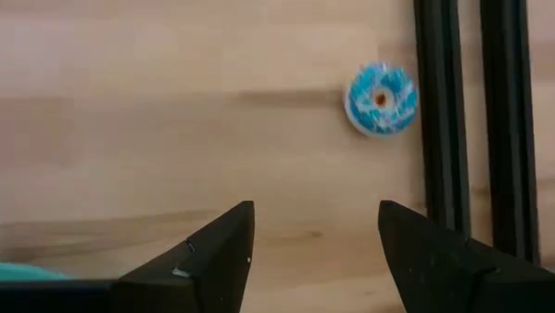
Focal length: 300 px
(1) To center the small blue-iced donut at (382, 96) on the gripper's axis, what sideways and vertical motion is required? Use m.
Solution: The gripper should go 0.05 meters to the right and 0.03 meters up.
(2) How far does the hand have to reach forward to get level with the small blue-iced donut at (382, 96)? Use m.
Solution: 0.11 meters or so.
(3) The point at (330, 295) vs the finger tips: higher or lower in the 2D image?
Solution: The point at (330, 295) is lower in the 2D image.
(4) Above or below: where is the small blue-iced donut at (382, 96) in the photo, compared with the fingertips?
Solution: In the photo, the small blue-iced donut at (382, 96) is above the fingertips.
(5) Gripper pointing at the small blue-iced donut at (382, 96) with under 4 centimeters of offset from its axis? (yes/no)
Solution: no
